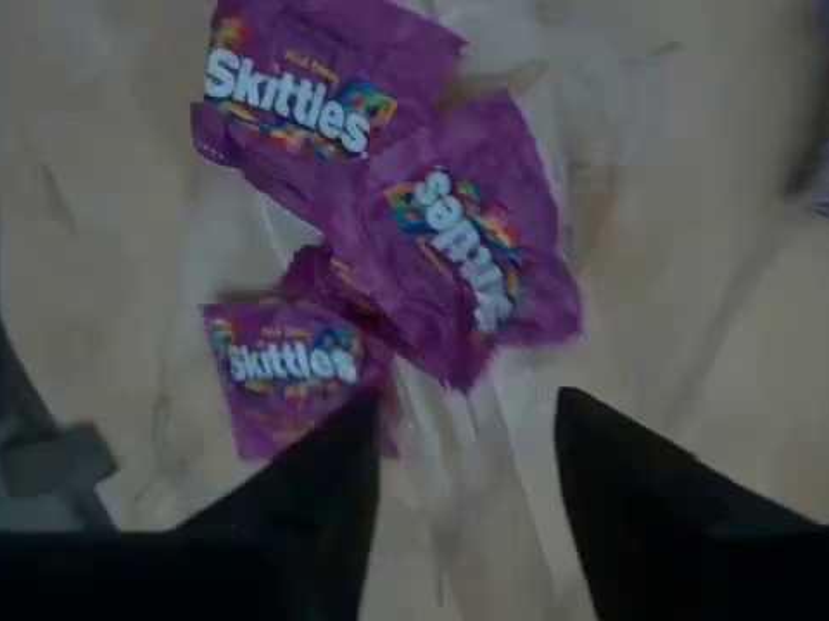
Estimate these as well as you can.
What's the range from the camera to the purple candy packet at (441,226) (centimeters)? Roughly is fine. 17 cm
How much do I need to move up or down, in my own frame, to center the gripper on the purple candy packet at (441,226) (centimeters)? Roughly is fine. up 2 cm
